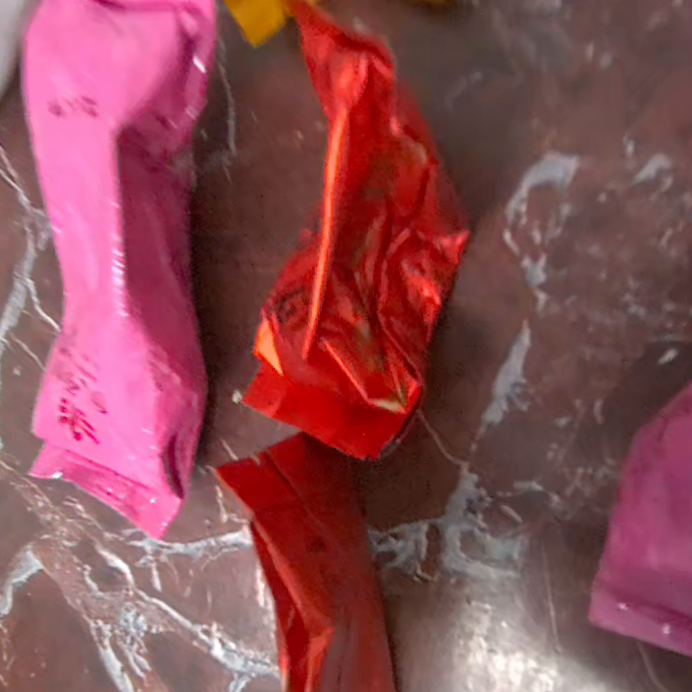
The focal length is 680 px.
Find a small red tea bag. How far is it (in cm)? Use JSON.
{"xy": [360, 291], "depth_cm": 14.4}
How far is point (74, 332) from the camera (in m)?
0.17
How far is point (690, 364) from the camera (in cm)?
13.1
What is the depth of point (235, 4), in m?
0.16
